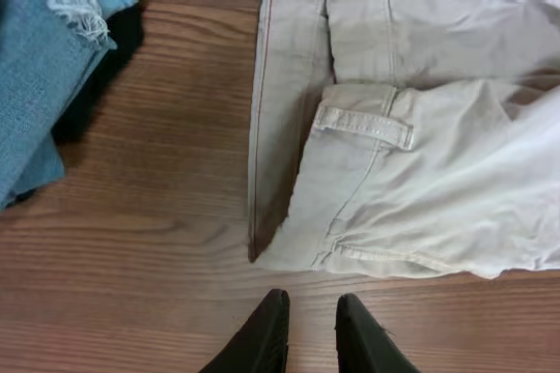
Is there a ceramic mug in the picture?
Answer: No, there is no ceramic mug in the picture.
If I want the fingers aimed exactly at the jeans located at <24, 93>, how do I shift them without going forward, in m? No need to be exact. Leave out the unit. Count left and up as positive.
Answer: [+0.15, +0.04]
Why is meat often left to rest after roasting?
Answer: Resting lets the juices settle back through the meat so fewer run out when it is cut.
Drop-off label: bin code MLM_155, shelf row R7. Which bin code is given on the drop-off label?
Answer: The bin code on the label is MLM_155.
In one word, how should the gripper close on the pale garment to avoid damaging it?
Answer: Gently
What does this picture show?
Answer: It shows a pale beige garment and some blue denim lying on a brown wood surface, with dark gripper tips at the bottom edge.
